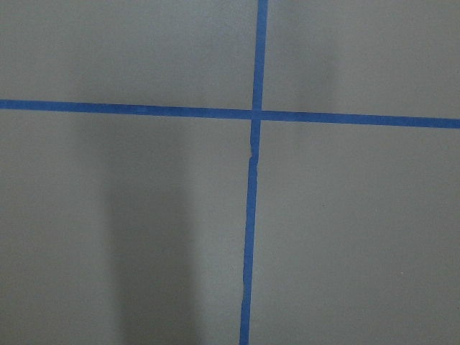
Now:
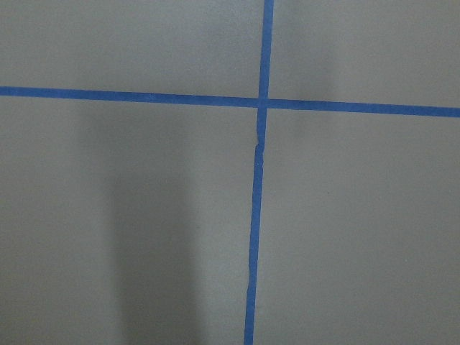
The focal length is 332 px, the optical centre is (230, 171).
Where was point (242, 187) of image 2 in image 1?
[236, 197]
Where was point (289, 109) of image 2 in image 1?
[282, 121]
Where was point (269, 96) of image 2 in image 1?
[263, 108]
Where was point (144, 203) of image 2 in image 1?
[140, 213]
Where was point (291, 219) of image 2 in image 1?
[284, 228]
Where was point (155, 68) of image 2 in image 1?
[147, 80]
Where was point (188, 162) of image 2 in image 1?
[183, 173]
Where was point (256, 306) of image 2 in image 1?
[251, 308]
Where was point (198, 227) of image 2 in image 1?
[193, 236]
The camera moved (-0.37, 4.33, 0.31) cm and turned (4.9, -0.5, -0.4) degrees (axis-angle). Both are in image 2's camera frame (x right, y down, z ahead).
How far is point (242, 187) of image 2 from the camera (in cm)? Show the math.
Match in image 1: (236, 197)
Lens distortion: small
Corrected for the turn = (236, 197) rotated by (-4.9, 0.5, 0.4) degrees = (239, 226)
Disparity in y = 226 - 187 = 39 px
Pixels from centre = 226 - 171 = 55 px
Depth = (focal length * move down - pixels from centre * move ahead) / disparity = (332 * 4.33 - 55 * 0.31) / 39 = (1437.56 - 17.05) / 39 = 1420.51 / 39 = 36.4 cm
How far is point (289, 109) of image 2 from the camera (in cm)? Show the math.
Match in image 1: (282, 121)
Lens distortion: small
Corrected for the turn = (282, 121) rotated by (-4.9, 0.5, 0.4) degrees = (285, 150)
Disparity in y = 150 - 109 = 41 px
Pixels from centre = 150 - 171 = -21 px
Depth = (focal length * move down - pixels from centre * move ahead) / disparity = (332 * 4.33 - (-21) * 0.31) / 41 = (1437.56 - (-6.51)) / 41 = 1444.07 / 41 = 35.2 cm
